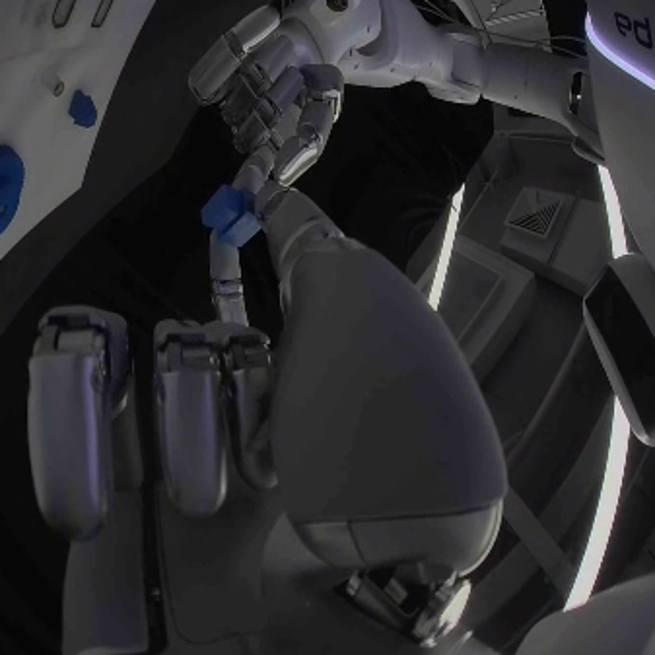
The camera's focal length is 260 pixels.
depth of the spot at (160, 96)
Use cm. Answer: Depth: 27.3 cm.
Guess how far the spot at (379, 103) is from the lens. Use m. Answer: 0.967 m, roughly.
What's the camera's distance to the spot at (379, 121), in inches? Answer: Maybe 39.4 in.
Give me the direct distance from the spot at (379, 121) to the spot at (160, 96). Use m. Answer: That's roughly 0.982 m.
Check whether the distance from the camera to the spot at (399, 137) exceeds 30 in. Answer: yes
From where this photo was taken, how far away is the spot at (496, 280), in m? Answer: Around 2.314 m.
